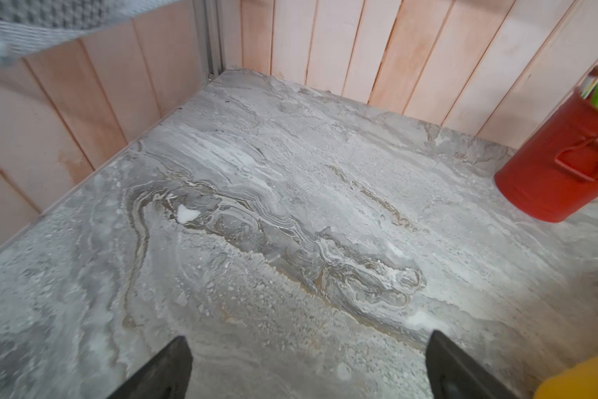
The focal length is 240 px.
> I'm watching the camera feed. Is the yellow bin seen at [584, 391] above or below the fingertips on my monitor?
below
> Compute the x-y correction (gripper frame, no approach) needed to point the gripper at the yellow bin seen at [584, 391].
0.149 m right and 0.053 m down
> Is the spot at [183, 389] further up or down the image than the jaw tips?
down
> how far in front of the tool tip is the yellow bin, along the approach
approximately 0.011 m
